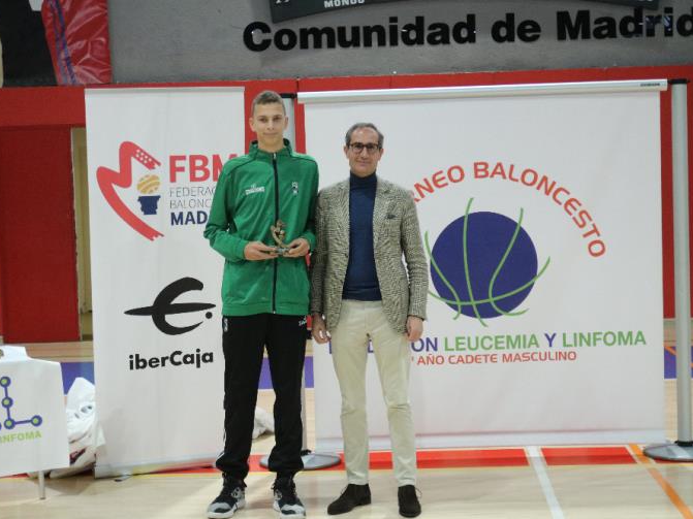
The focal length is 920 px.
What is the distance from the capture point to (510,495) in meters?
3.97

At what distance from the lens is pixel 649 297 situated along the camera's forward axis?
4418 mm

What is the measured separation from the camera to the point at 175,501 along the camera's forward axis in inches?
158

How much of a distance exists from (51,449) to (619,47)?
6.55m

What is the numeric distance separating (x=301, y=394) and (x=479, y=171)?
4.46 ft

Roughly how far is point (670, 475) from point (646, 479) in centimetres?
14

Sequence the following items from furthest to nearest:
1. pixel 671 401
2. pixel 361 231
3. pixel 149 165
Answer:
pixel 671 401 > pixel 149 165 > pixel 361 231

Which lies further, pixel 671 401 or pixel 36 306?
pixel 36 306

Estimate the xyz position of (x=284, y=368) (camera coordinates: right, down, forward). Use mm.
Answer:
(-251, 443, 3731)

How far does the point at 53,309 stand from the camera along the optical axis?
29.8ft

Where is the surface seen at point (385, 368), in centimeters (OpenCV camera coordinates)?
(16, 45, 375)

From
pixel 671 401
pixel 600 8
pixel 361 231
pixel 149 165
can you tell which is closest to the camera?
pixel 361 231

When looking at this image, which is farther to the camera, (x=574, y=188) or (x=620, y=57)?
(x=620, y=57)

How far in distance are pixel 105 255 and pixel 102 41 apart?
4.86m

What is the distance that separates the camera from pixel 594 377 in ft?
14.6

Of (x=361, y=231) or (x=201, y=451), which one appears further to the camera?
(x=201, y=451)

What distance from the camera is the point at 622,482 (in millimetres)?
4116

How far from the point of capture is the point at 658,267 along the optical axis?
14.5 ft

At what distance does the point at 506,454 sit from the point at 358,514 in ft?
3.84

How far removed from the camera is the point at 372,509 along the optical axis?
3825 millimetres

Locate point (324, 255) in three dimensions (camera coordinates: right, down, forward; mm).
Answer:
(-89, -17, 3793)

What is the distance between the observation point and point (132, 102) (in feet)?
14.3

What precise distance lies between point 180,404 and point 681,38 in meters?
6.30
